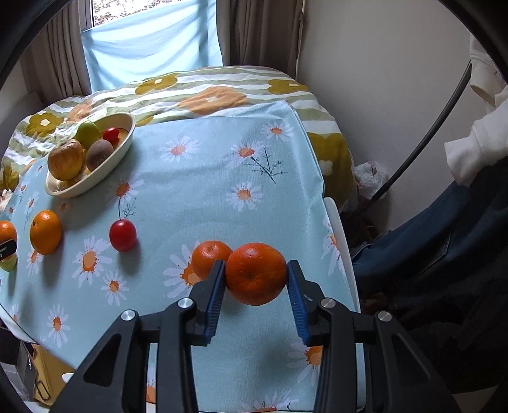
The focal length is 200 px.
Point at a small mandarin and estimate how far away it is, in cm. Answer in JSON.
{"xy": [256, 273], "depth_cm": 10.3}
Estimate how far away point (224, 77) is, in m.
0.831
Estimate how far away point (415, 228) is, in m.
0.225
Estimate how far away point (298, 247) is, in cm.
18.5
